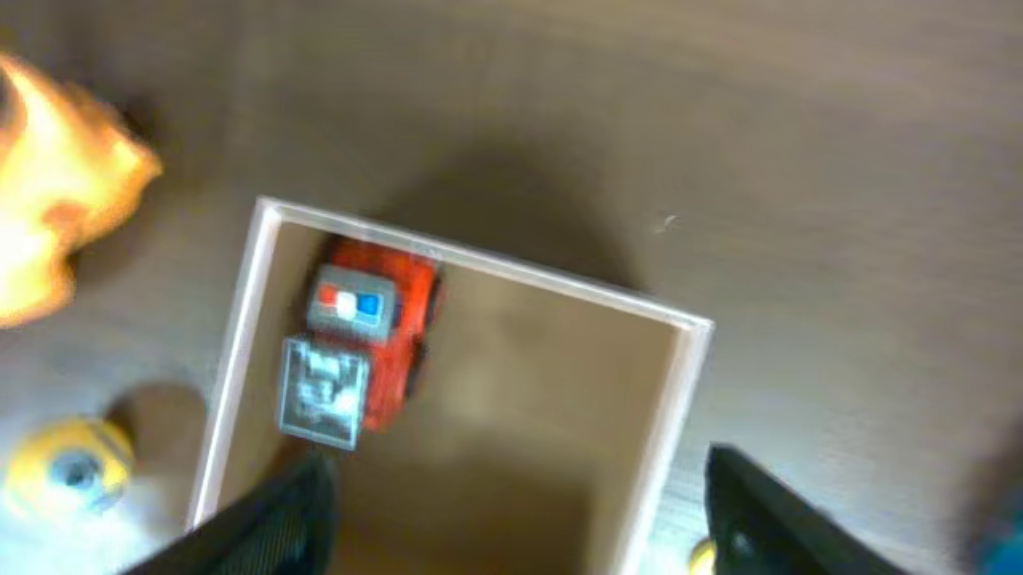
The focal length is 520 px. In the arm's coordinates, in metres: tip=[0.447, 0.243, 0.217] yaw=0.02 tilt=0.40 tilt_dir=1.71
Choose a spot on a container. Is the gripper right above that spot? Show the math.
Container: pixel (505, 484)
Where the gripper would land: (526, 333)
Gap right in the picture ~ -0.012 m
Gap up in the picture ~ -0.095 m
Picture right, in the arm's axes = (cos(yaw), sin(yaw)) = (cos(0.02), sin(0.02)) = (1.000, 0.020)
Picture up, in the arm's axes = (-sin(yaw), cos(yaw)) = (-0.020, 1.000)
Move = gap right * picture right + gap up * picture up = -0.012 * (1.000, 0.020) + (-0.095) * (-0.020, 1.000) = (-0.010, -0.095) m
New position = tip + move = (0.447, 0.243) + (-0.010, -0.095) = (0.437, 0.148) m
Length of the move = sqrt((-0.010)**2 + (-0.095)**2) = 0.096 m
Lined up (within 0.02 m)? 0.096 >= 0.02, so no
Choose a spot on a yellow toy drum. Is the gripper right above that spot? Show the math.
Yellow toy drum: pixel (69, 470)
Where the gripper would land: (526, 333)
Gap right in the picture ~ -0.256 m
Gap up in the picture ~ -0.078 m
Picture right, in the arm's axes = (cos(yaw), sin(yaw)) = (cos(0.02), sin(0.02)) = (1.000, 0.020)
Picture up, in the arm's axes = (-sin(yaw), cos(yaw)) = (-0.020, 1.000)
Move = gap right * picture right + gap up * picture up = -0.256 * (1.000, 0.020) + (-0.078) * (-0.020, 1.000) = (-0.254, -0.083) m
New position = tip + move = (0.447, 0.243) + (-0.254, -0.083) = (0.193, 0.160) m
Length of the move = sqrt((-0.254)**2 + (-0.083)**2) = 0.267 m
Lined up (within 0.02 m)? 0.267 >= 0.02, so no
